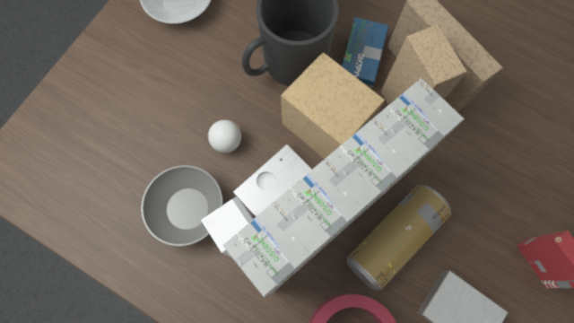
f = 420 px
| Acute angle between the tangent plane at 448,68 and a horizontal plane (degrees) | 0 degrees |
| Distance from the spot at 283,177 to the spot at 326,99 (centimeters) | 12cm |
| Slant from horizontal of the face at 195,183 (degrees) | 47 degrees |
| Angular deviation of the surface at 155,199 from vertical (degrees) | 39 degrees |
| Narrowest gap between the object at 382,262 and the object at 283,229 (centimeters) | 2cm |
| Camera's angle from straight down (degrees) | 16 degrees |
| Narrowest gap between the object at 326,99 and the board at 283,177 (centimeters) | 2cm |
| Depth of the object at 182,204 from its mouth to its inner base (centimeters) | 3cm |
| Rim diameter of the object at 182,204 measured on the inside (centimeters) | 10cm |
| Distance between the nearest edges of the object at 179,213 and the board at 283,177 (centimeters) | 2cm |
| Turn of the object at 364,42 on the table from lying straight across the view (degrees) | 74 degrees |
